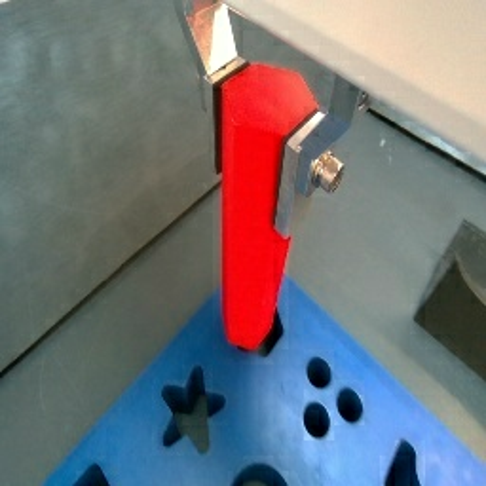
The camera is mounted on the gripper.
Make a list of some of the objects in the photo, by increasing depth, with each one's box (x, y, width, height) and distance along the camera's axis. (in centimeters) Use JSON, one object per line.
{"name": "blue shape sorting board", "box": [47, 279, 439, 207], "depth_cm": 21.3}
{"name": "dark gray block", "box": [416, 222, 70, 158], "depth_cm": 26.6}

